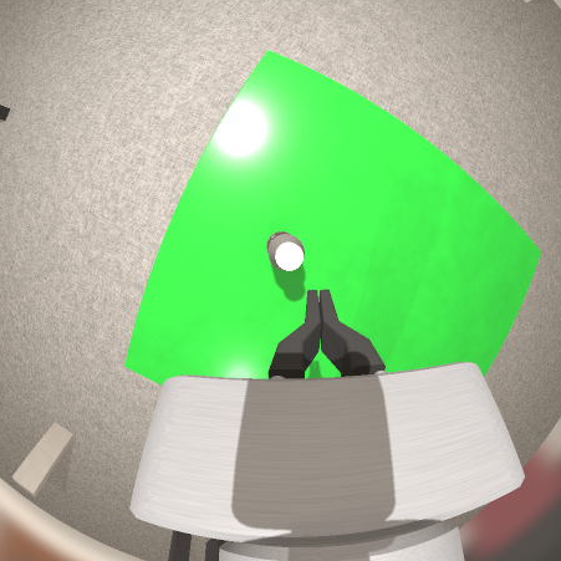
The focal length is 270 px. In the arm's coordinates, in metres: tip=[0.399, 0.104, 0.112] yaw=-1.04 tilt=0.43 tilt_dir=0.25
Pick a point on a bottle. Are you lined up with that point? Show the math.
Bottle: pixel (286, 251)
Spot straight below the gripper: (287, 259)
Offset right in the picture ~ 0.000 m
Offset up in the picture ~ 0.008 m
Picture right, in the arm's axes = (cos(yaw), sin(yaw)) = (cos(-1.04), sin(-1.04)) = (0.506, -0.862)
Picture up, in the arm's axes = (-sin(yaw), cos(yaw)) = (0.862, 0.506)
Move = offset right * picture right + offset up * picture up = 0.000 * (0.506, -0.862) + 0.008 * (0.862, 0.506) = (0.007, 0.004) m
Target = tip + move = (0.399, 0.104) + (0.007, 0.004) = (0.406, 0.108) m
Length of the move = sqrt(0.007**2 + 0.004**2) = 0.008 m
Lined up (within 0.02 m)? 0.008 < 0.02, so yes
